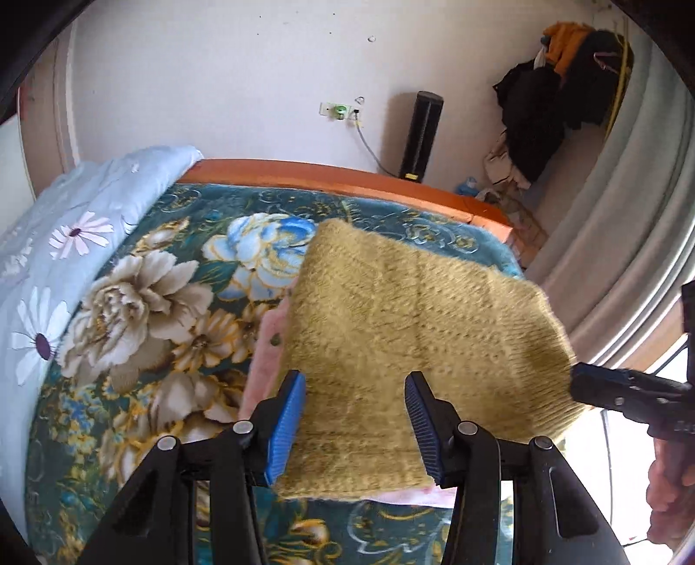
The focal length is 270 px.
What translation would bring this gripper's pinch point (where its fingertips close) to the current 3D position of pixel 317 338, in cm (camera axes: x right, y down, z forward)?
(-2.1, -1.4, 3.5)

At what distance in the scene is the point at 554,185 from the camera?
3.584 ft

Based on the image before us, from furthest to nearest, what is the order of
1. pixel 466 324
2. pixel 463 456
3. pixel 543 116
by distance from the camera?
pixel 543 116 → pixel 466 324 → pixel 463 456

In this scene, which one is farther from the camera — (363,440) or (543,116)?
(543,116)

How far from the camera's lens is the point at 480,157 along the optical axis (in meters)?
1.339

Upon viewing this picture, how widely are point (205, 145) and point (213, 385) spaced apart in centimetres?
186.6

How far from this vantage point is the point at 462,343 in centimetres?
20.4

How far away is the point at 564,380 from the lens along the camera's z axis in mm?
171

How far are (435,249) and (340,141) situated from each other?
132.2 cm

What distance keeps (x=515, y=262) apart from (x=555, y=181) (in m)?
1.185

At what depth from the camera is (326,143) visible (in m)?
1.408

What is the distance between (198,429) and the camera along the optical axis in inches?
8.57

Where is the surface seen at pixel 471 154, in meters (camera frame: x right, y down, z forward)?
(0.739, -0.937, 1.338)

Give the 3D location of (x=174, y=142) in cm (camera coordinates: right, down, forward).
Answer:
(-129.1, -119.2, 135.4)

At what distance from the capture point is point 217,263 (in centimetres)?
36.2

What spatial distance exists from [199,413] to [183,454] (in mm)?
206

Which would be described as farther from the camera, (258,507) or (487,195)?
(487,195)

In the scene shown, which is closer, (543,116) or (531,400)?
(531,400)

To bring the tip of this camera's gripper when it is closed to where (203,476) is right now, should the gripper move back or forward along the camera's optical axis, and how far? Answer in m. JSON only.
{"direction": "back", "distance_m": 0.071}

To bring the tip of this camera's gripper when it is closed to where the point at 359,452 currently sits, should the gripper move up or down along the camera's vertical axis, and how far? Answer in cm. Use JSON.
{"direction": "down", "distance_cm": 4.8}

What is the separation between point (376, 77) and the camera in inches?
42.19

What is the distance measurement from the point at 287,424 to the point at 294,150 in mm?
1736

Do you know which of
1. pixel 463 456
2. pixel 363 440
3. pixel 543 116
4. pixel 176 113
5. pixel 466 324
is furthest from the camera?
pixel 176 113

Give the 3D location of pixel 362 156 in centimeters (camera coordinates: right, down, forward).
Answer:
(6.9, -91.9, 146.1)

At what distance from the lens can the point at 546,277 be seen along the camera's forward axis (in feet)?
2.985

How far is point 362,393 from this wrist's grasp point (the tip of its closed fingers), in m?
0.035

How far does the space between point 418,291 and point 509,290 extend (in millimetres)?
112
